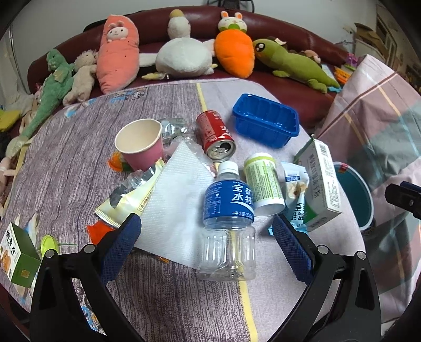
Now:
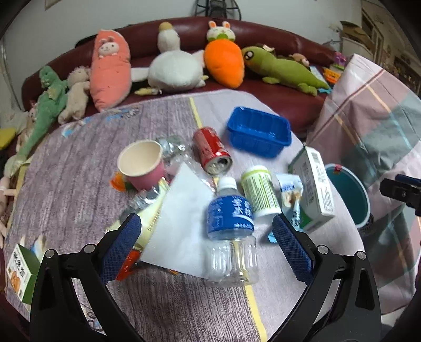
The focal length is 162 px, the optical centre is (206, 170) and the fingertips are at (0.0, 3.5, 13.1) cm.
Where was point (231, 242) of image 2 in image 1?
[228, 232]
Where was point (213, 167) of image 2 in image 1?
[215, 151]
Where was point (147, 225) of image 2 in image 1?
[138, 205]
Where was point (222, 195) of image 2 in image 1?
[221, 179]
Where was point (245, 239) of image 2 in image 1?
[244, 229]
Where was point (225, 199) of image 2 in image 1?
[224, 183]
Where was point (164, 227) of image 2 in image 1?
[156, 209]
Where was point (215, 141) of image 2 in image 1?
[218, 125]
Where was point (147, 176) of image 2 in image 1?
[143, 153]
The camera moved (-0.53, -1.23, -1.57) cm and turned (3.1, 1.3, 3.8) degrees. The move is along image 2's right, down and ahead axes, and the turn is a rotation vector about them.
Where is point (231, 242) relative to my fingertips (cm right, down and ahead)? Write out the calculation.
In image 1: (228, 232)
Lens distortion: small
With the camera's turn undone = (228, 232) rotated by (-3.1, -1.3, -3.8) degrees = (229, 241)
Parallax in x = 229 - 231 = -2 px, too small to triangulate
Depth by eye ≈ 17.1 cm
Right of the camera ≈ 2.9 cm
Down from the camera ≈ 8.2 cm
Offset = (right, down, depth) - fingertips = (2.9, 8.2, 17.1) - (0.0, 3.5, 13.1) = (2.9, 4.7, 4.0) cm
Between the fingers? no
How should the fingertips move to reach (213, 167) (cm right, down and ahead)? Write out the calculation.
In image 1: (215, 151)
Lens distortion: small
With the camera's turn undone = (215, 151) rotated by (-3.1, -1.3, -3.8) degrees = (210, 159)
Parallax in y = 159 - 167 = -8 px, too small to triangulate
Depth by eye ≈ 28.7 cm
Right of the camera ≈ 1.3 cm
Down from the camera ≈ -0.7 cm
Offset = (right, down, depth) - fingertips = (1.3, -0.7, 28.7) - (0.0, 3.5, 13.1) = (1.3, -4.2, 15.6) cm
Between the fingers? no
